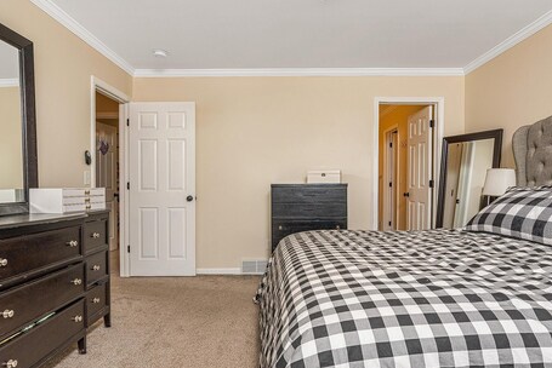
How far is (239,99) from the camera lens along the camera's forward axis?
159 inches

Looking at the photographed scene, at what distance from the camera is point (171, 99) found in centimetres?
407

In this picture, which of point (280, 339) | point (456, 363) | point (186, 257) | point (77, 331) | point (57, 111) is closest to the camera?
point (456, 363)

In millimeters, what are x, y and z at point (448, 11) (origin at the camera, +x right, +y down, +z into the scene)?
(1316, -1321, 2625)

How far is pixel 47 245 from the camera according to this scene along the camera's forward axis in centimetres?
183

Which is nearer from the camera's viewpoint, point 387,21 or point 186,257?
point 387,21

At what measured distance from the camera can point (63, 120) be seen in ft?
9.00

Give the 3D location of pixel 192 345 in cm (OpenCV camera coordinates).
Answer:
(-54, 104, 227)

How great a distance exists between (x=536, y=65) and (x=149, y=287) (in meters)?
4.01

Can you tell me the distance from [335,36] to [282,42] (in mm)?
496

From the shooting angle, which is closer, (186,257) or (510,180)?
(510,180)

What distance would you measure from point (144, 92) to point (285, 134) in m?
1.72

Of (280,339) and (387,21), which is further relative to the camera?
(387,21)

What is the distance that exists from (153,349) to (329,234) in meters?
1.34

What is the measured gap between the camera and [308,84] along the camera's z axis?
4.02m

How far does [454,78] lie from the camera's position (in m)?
3.98

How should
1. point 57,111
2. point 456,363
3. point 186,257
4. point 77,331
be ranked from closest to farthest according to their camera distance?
1. point 456,363
2. point 77,331
3. point 57,111
4. point 186,257

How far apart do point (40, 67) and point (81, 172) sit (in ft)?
3.00

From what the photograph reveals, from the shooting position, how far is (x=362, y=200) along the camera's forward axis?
13.3ft

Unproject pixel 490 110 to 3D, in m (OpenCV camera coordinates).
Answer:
(2.15, -0.74, 3.44)

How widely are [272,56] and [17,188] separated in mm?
2492

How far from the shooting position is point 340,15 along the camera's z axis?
2.70 metres

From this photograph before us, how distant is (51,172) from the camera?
260 cm
